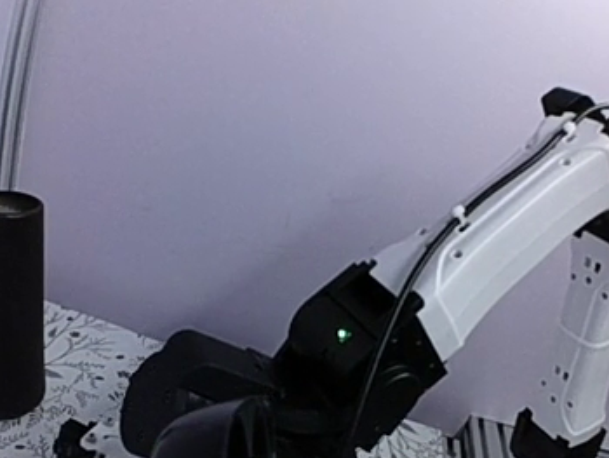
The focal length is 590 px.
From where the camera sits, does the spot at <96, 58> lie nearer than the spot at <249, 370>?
nope
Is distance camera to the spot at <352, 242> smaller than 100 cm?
yep
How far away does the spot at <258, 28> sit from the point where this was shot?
about 69.4 cm
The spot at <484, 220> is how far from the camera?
about 32.6 cm
